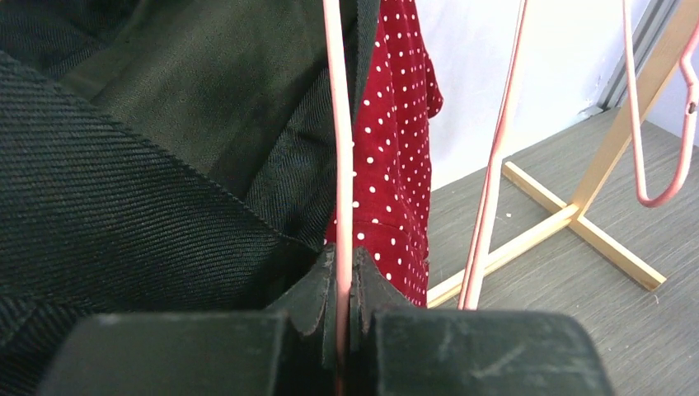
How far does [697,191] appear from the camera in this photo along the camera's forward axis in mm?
572

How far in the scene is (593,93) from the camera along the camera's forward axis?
2.355 feet

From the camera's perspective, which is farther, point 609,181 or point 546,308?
point 609,181

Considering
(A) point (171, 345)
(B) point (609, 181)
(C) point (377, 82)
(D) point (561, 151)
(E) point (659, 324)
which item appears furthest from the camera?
(D) point (561, 151)

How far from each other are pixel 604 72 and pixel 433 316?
2.822 ft

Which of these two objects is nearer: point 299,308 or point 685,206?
point 299,308

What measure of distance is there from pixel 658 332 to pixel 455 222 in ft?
0.927

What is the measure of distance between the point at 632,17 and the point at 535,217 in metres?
0.415

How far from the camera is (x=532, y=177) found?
62.4 cm

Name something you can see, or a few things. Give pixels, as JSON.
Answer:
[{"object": "pink hanger", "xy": [340, 165]}, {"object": "black garment", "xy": [165, 124]}]

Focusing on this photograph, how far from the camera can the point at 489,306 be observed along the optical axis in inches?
18.72

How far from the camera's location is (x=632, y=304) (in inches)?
18.14

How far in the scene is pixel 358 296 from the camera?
0.093 m

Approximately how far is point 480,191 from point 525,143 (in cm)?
16.4

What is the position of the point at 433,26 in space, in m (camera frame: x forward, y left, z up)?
(0.443, -0.106, 0.217)

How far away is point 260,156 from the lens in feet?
0.533

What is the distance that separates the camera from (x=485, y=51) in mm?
512

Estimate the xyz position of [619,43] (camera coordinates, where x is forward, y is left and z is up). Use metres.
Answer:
(0.651, -0.500, 0.291)
